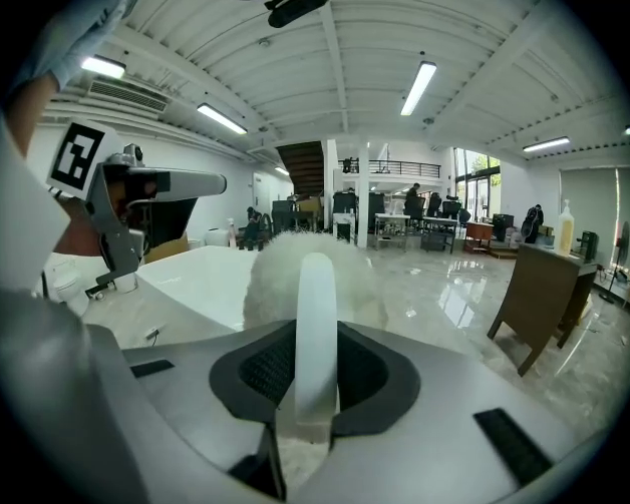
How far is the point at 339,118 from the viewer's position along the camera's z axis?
2.64m

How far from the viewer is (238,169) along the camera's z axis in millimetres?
4155

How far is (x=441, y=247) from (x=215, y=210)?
5948 mm

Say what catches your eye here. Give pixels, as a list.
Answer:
- white bathtub (197, 272)
- dark wooden table (546, 293)

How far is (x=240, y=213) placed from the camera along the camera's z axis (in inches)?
178.03

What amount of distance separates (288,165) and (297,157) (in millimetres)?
473

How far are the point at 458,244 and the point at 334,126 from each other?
14.051 ft

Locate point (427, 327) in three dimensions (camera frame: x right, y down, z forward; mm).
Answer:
(984, 666, 1076)

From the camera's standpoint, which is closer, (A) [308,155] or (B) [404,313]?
(B) [404,313]

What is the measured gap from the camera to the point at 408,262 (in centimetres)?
252.3

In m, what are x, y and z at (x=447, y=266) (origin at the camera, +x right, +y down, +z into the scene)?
(2.402, 0.267, 2.229)

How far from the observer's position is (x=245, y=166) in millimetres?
4400

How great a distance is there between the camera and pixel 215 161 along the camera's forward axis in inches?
130.43

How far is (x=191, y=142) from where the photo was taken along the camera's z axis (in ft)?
7.89

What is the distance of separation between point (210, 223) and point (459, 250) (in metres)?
6.47

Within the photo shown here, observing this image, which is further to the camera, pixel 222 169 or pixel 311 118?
pixel 222 169

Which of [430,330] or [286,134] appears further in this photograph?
[286,134]

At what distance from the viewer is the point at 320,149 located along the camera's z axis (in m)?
3.81
